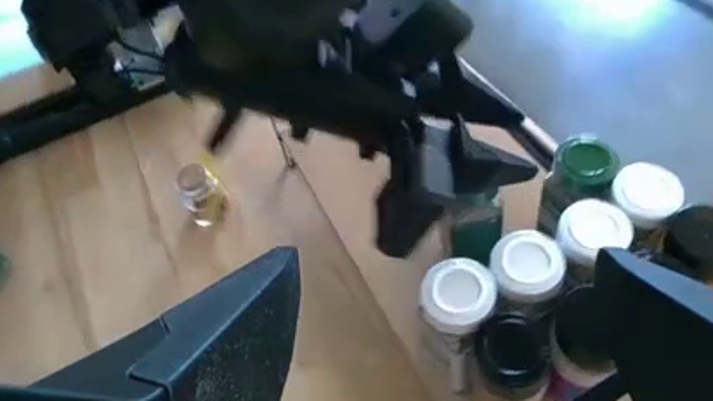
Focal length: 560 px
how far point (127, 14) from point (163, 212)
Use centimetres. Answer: Somewhere around 37.0 cm.
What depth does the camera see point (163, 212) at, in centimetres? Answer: The camera is 62.1 cm from point (163, 212).
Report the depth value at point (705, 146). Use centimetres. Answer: About 151.3 cm from the camera.
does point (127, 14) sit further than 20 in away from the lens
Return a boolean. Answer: False
